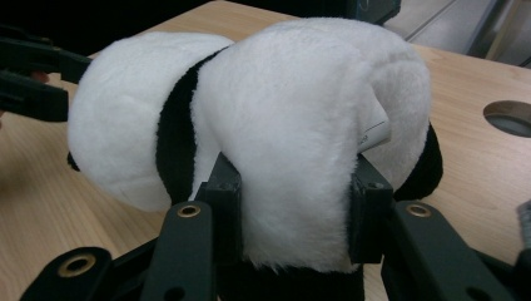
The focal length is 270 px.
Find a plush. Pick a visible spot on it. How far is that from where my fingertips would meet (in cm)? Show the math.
Where the fingertips would meet: at (286, 166), depth: about 11.2 cm
Plush: at (277, 98), depth: about 7.7 cm
Ahead = object depth - fingertip depth = 7.7 - 11.2 = -3.5 cm
Right of the fingertips: about -0.5 cm
Down from the fingertips: about -2.1 cm
Total distance = sqrt(ahead^2 + right^2 + down^2) = sqrt((-3.5)^2 + (-0.5)^2 + (-2.1)^2) = 4.1 cm
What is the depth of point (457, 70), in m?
0.29
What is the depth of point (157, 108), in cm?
13.1
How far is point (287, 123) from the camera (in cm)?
7.5
